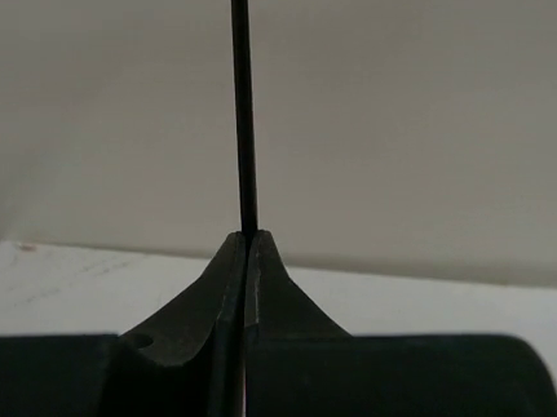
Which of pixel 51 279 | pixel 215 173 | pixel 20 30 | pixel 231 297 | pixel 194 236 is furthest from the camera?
pixel 51 279

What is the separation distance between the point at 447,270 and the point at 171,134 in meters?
0.30

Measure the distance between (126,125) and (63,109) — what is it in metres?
0.06

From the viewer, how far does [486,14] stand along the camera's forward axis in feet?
1.02

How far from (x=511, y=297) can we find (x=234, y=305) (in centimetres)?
44.7

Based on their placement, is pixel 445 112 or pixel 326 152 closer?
pixel 445 112

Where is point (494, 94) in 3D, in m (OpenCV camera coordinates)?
(0.150, -0.079, 0.352)

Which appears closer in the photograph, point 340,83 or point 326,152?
point 340,83

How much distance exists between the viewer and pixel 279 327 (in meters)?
0.08

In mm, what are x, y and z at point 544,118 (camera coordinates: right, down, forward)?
(187, -64, 356)

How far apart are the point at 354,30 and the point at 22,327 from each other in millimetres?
494

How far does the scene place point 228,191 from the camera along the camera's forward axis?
50.5 centimetres

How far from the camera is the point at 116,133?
48.0cm

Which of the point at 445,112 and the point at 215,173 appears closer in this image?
the point at 445,112

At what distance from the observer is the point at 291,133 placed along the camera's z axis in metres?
0.43

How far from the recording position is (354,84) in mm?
374

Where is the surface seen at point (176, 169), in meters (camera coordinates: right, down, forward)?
(-0.100, -0.038, 0.499)

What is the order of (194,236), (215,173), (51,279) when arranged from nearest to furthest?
(215,173)
(194,236)
(51,279)

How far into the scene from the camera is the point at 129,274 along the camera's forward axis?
0.60 metres

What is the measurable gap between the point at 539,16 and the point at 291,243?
318 mm

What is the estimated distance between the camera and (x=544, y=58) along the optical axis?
32.3cm

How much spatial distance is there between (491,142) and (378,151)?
86 millimetres

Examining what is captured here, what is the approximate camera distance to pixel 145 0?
361 mm
